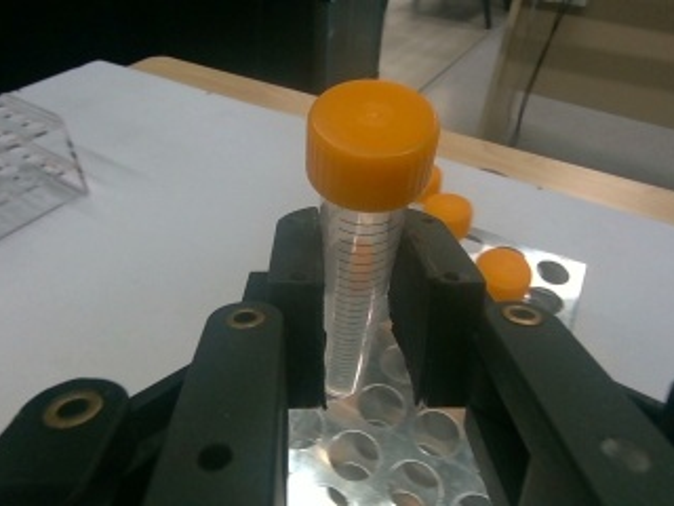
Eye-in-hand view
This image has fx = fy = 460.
Input: What distance is point column 462, row 275 from the camera at? Report lengths in cm.
Output: 7.8
Input: Is point column 188, row 348 at less than 40 centimetres from the camera? (Y/N)
Output: Y
Input: Depth to point column 127, row 357, please. Report lengths in cm.
Output: 27.6
Input: distance point column 188, row 348 and point column 595, row 323
Report lengths in cm.
Output: 27.1
